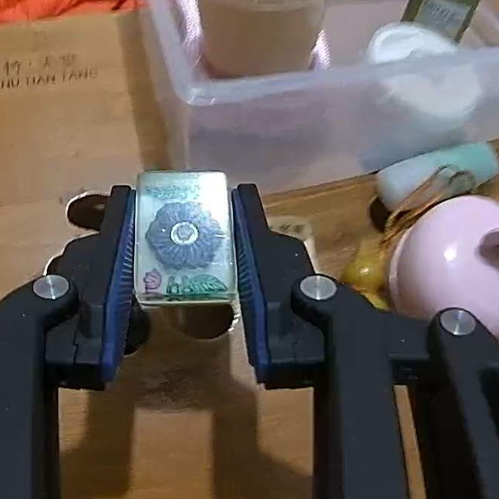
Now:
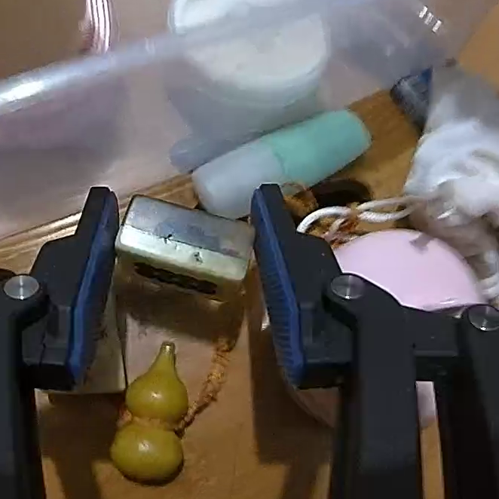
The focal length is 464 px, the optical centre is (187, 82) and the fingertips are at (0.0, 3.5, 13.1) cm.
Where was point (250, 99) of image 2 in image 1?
[422, 123]
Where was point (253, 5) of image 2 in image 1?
[427, 52]
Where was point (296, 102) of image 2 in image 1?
[452, 130]
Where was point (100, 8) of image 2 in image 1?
[321, 38]
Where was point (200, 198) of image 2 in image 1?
[380, 193]
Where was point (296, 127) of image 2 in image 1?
[451, 149]
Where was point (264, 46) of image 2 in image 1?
[436, 83]
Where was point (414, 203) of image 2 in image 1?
out of view
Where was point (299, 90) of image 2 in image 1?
[456, 120]
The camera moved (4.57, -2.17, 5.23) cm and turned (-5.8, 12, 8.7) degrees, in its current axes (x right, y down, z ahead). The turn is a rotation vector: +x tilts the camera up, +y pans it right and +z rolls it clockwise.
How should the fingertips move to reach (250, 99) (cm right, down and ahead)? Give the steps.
Same point in image 1: (422, 123)
Lens distortion: too large to triangulate
Estimated depth ≈ 14.7 cm
Right of the camera = (x - centre x) × depth / focal length = (250 - 187) × 14.7 / 464 = 2.0 cm
Down from the camera = (y - centre y) × depth / focal length = (99 - 82) × 14.7 / 464 = 0.5 cm
From the fingertips = (right, down, depth) - fingertips = (2.0, 0.5, 14.7) - (0.0, 3.5, 13.1) = (2.0, -3.0, 1.6) cm
Between the fingers? no
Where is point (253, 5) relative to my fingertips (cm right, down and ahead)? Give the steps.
Same point in image 1: (427, 52)
Lens distortion: too large to triangulate
Estimated depth ≈ 18.3 cm
Right of the camera = (x - centre x) × depth / focal length = (253 - 187) × 18.3 / 464 = 2.6 cm
Down from the camera = (y - centre y) × depth / focal length = (5 - 82) × 18.3 / 464 = -3.0 cm
From the fingertips = (right, down, depth) - fingertips = (2.6, -3.0, 18.3) - (0.0, 3.5, 13.1) = (2.6, -6.5, 5.2) cm
Between the fingers? no
